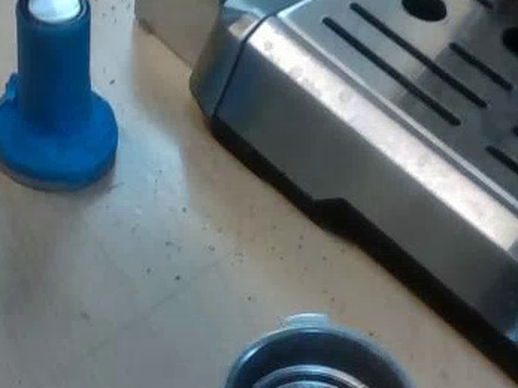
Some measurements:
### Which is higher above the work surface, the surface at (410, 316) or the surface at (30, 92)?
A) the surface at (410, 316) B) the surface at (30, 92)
B)

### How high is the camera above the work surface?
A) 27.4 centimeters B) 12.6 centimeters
A)

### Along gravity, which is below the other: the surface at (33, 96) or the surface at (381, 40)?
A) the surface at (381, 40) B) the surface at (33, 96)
B)

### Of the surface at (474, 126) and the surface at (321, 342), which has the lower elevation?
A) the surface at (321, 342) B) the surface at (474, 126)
A)

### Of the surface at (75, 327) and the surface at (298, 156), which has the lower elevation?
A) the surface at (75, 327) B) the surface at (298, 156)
A)

